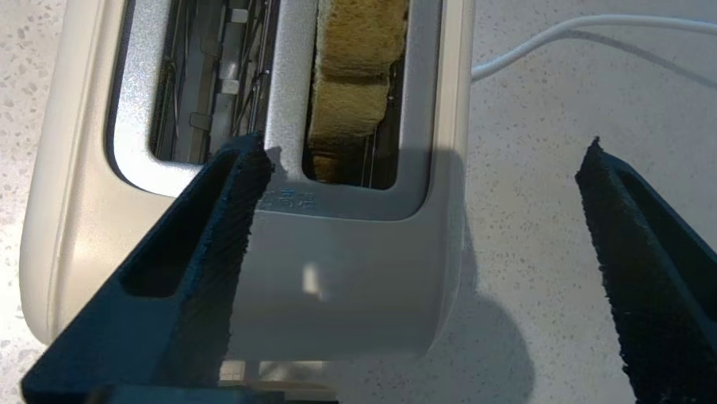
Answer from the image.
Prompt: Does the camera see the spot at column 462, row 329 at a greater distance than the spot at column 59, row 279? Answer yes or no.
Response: Yes

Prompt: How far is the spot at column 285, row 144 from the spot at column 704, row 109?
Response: 450 millimetres

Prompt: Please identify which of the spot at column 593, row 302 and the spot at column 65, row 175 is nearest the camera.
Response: The spot at column 65, row 175

